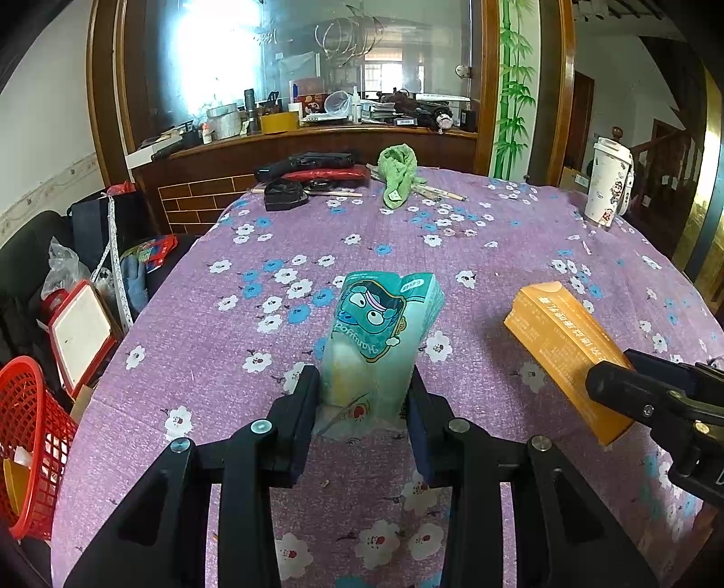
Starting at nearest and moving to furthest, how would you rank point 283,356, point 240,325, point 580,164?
point 283,356 < point 240,325 < point 580,164

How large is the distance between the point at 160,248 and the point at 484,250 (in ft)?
3.066

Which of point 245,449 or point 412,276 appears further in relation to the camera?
point 412,276

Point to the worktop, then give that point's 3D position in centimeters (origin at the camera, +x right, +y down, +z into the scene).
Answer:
(520,244), at (21.1, -7.5, 32.0)

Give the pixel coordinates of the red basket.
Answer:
(32, 447)

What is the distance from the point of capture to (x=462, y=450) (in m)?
0.067

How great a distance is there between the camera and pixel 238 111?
676mm

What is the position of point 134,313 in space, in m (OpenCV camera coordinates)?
(-0.644, 0.034, 0.599)

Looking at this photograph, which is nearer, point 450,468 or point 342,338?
point 450,468

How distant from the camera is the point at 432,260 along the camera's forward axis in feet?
0.938

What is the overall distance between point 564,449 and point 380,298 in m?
0.160

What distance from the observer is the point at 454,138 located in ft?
2.035

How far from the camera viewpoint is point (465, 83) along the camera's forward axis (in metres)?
0.609

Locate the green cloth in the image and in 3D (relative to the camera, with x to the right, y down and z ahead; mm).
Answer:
[398, 174], at (62, -208, 420)

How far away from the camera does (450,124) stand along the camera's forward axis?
552 millimetres

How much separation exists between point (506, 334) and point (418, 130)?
60.2cm

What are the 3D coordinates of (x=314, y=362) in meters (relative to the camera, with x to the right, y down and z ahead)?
(-0.032, 0.043, 0.191)

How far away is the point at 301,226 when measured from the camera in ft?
1.142

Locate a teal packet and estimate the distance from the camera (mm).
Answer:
(380, 334), 114 mm

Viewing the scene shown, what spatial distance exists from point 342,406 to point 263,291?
0.177 meters

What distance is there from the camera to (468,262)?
0.932ft

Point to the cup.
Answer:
(608, 185)
